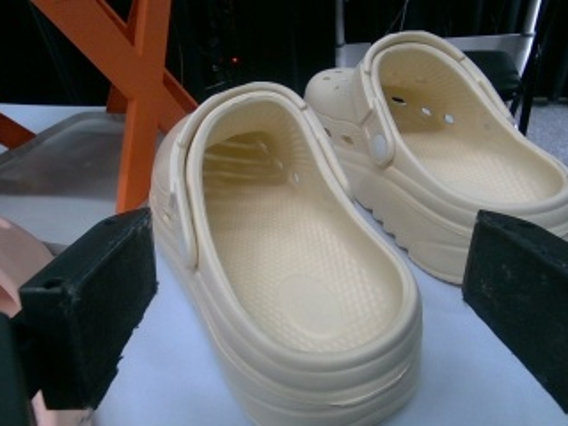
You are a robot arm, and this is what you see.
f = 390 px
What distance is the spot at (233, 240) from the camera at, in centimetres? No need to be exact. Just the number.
22

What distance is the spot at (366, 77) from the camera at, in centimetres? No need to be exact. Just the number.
25

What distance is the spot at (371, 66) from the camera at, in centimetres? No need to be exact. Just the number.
25

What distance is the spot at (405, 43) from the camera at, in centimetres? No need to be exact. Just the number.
26

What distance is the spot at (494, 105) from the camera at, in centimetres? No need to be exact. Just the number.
25

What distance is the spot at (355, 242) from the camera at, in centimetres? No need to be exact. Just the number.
18

